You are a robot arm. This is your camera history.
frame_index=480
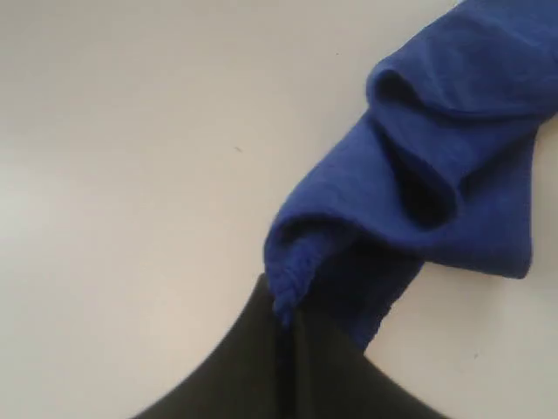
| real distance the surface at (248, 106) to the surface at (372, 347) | 192 mm |
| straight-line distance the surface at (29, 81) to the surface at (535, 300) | 405 mm |
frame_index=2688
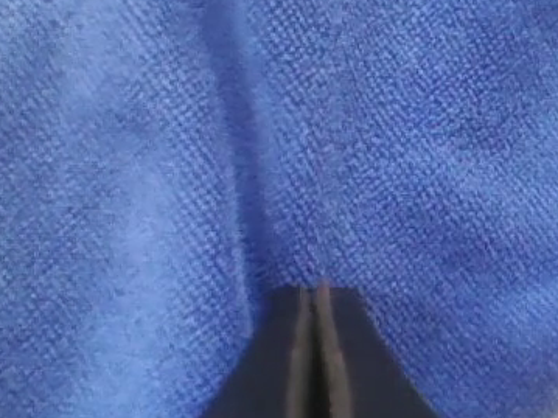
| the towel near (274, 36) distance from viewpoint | 119 mm |
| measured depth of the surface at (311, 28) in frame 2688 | 120 mm |
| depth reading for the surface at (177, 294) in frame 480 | 313 mm |
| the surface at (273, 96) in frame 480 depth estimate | 322 mm |
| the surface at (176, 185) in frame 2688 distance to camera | 118 mm |
